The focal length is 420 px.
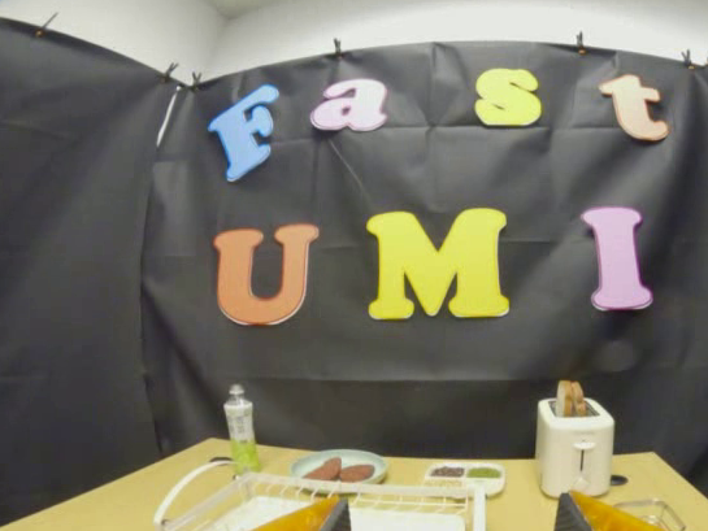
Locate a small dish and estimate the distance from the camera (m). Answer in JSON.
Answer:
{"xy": [465, 475], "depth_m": 0.696}

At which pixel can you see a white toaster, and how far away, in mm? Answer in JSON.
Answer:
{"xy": [574, 447], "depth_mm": 555}

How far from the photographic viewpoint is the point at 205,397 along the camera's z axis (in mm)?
1102

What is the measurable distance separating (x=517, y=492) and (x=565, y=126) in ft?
3.61

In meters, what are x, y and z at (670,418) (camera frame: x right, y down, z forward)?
(0.809, 0.433, 0.782)

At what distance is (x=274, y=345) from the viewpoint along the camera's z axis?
3.594ft

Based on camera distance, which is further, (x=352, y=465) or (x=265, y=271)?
(x=265, y=271)

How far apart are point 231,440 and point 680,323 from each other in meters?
1.15

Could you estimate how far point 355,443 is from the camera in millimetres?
992

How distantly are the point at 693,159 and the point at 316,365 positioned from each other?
1.28 metres

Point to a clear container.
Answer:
[654,514]

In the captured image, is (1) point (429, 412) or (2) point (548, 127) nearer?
(1) point (429, 412)

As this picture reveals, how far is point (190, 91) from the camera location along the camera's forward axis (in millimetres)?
1374

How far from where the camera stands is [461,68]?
1.17 m

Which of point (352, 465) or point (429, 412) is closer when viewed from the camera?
point (352, 465)

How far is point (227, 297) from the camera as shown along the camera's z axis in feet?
3.77

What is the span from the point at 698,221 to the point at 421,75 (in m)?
0.96

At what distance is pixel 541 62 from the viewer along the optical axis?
3.677 ft

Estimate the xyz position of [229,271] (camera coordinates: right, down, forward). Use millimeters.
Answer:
(-359, 9, 1167)

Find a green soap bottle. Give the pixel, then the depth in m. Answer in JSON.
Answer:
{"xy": [242, 429], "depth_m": 0.779}

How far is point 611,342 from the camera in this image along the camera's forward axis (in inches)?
34.74
